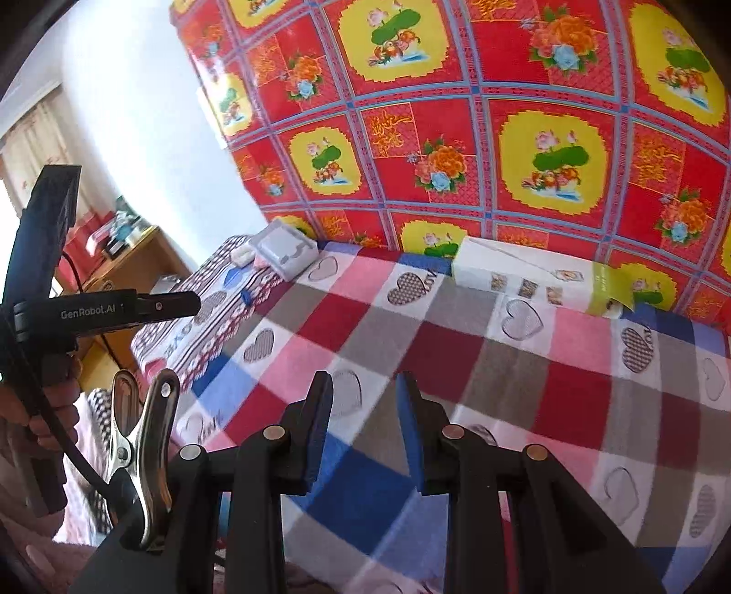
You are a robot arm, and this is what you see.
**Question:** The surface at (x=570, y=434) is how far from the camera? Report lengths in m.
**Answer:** 0.185 m

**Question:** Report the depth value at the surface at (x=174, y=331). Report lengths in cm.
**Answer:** 47.7 cm

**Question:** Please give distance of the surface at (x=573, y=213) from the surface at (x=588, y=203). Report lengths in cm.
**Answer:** 2.2 cm

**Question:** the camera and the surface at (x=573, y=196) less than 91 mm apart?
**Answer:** no

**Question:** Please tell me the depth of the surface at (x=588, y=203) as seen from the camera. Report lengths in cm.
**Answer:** 20.5 cm

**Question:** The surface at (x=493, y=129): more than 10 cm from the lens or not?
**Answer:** yes

